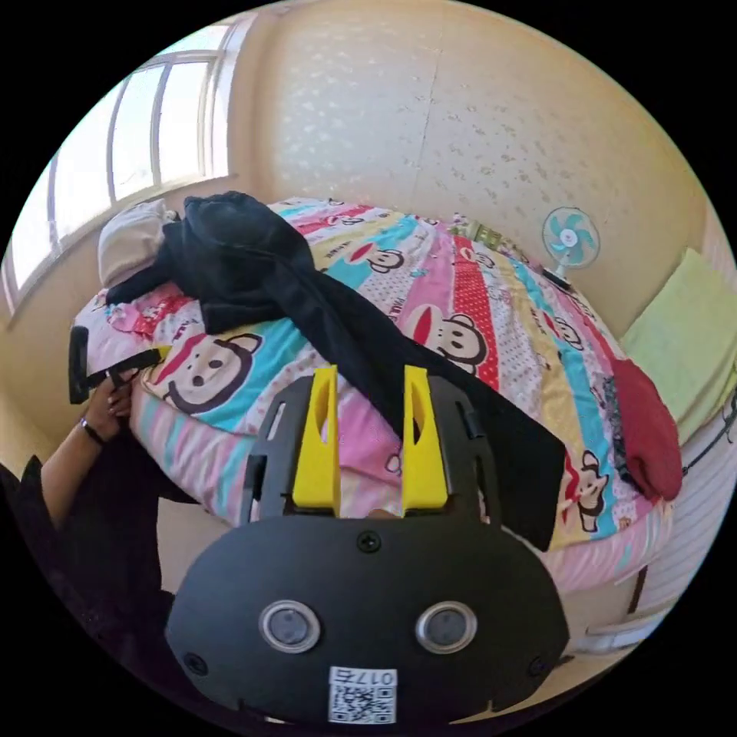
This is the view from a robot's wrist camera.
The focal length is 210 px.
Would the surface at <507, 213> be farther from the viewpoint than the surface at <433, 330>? yes
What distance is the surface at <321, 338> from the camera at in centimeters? roughly 32.2 cm
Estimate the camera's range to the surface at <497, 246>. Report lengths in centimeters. roughly 97.2 cm
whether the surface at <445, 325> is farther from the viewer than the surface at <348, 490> yes
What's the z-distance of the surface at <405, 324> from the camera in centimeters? roughly 41.6 cm
